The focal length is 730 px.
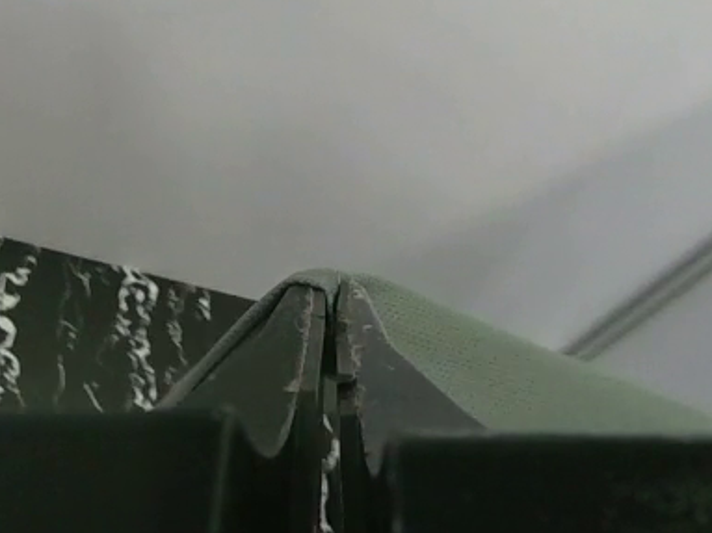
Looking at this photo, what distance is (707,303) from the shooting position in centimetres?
96.1

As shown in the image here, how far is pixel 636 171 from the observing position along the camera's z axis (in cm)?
83.1

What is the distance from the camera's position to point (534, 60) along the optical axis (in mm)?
682

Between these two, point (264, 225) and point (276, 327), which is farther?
point (264, 225)

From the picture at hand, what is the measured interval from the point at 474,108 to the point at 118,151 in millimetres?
351

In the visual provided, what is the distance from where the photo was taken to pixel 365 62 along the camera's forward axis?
2.137 feet

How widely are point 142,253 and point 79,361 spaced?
14.3cm

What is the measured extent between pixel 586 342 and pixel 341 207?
0.493 meters

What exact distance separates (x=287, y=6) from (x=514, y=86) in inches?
9.55

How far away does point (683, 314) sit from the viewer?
0.988 meters

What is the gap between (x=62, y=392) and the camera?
68.3 centimetres

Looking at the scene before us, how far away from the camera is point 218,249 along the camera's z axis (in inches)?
32.24

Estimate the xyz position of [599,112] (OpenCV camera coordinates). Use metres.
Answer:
(0.254, -0.162, 0.749)

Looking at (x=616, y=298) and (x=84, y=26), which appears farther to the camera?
(x=616, y=298)

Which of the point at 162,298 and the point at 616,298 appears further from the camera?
the point at 616,298

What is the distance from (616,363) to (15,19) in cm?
88.1

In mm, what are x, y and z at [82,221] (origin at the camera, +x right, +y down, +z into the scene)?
(-286, -47, 750)

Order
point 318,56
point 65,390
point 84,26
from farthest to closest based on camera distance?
point 65,390 → point 318,56 → point 84,26

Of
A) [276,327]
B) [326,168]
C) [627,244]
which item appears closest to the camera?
[276,327]

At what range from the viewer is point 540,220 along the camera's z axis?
0.872 meters

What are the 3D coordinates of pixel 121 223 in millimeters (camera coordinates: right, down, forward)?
(-248, -46, 761)

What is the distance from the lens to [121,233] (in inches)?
30.38

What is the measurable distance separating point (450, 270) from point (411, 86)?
303 mm
